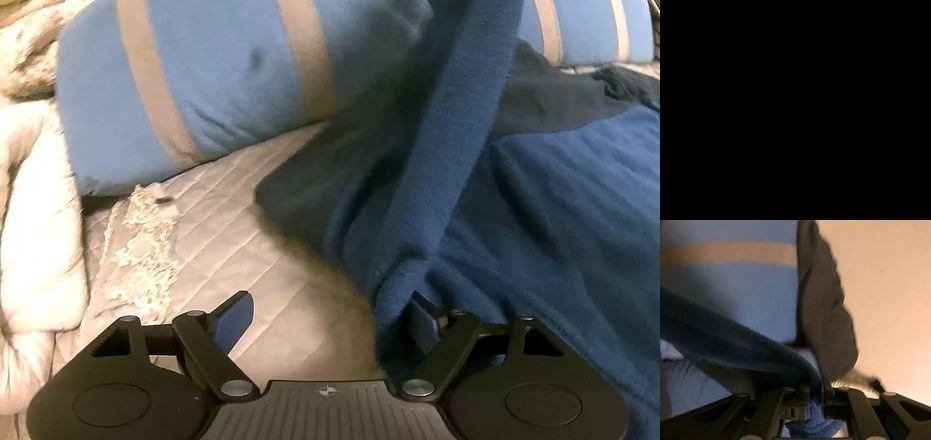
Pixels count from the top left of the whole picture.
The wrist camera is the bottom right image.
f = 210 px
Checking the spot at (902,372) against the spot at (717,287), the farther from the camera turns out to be the spot at (902,372).
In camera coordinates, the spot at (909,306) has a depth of 62.9 cm.
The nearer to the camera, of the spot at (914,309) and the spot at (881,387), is the spot at (881,387).
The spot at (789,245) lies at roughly 39.2 cm from the camera.
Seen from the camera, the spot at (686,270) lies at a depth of 34.2 cm.
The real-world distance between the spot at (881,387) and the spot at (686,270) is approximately 54.0 cm.
